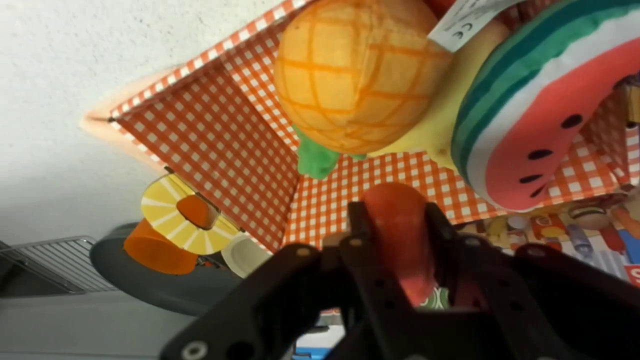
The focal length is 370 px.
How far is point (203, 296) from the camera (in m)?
0.625
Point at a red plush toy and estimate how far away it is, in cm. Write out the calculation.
Position in the image: (397, 214)
Edge pixels: (387, 183), (429, 295)
Size in the image = √((429 − 387)² + (295 − 183)²) = 120 px
Physical size ≈ 5.1 cm
Distance from the camera = focal length × physical size ÷ size in the image = 370 × 5.1 ÷ 120 = 15.7 cm
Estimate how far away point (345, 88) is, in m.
0.162
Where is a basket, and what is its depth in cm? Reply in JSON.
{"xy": [209, 145], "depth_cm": 28.8}
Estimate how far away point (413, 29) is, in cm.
15.9
